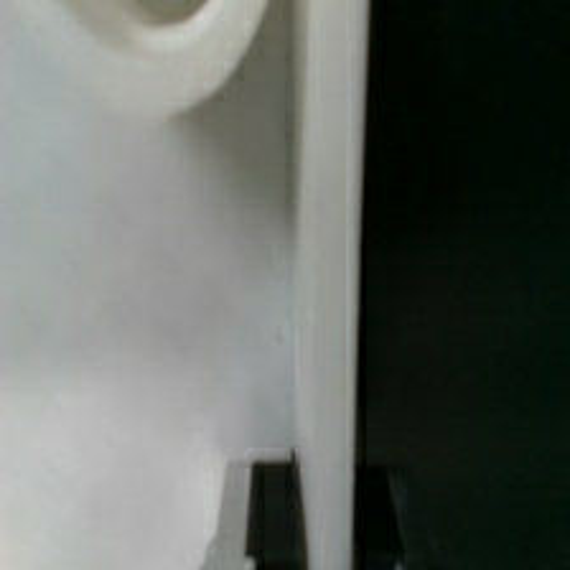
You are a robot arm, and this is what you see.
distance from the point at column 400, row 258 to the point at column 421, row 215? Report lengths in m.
0.007 meters.
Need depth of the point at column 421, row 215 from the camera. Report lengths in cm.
8.9 centimeters.
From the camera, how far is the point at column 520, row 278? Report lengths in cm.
9.5 centimeters.
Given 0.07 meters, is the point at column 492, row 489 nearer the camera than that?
No.
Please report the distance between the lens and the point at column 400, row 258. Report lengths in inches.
3.5 inches.
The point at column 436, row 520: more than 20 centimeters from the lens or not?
No.
